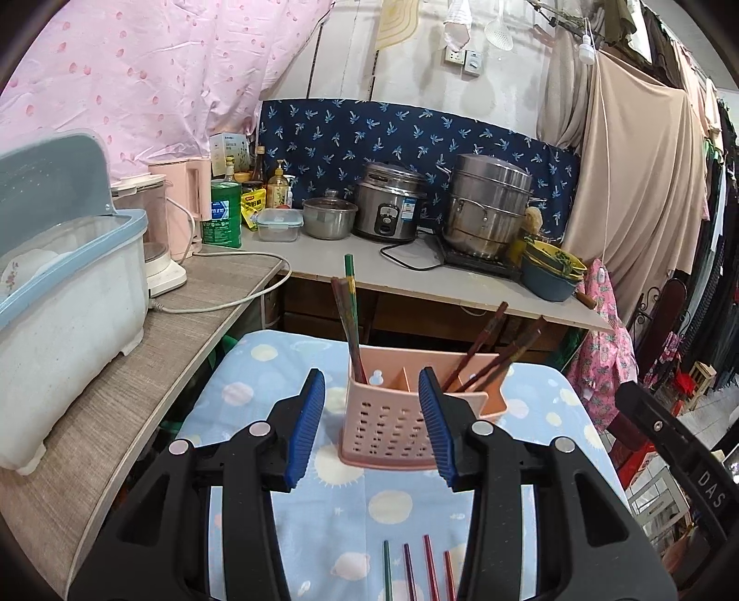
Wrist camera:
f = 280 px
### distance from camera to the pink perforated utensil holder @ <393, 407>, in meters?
Maybe 0.25 meters.

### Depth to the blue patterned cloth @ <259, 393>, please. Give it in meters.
Around 0.38 meters.

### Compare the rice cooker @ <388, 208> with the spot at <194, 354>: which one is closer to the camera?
The spot at <194, 354>, by the look of it.

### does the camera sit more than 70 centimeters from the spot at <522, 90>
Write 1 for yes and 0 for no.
1

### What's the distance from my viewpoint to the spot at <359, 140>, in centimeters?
Estimated at 104 centimeters.

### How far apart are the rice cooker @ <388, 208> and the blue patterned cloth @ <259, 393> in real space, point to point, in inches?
~28 inches

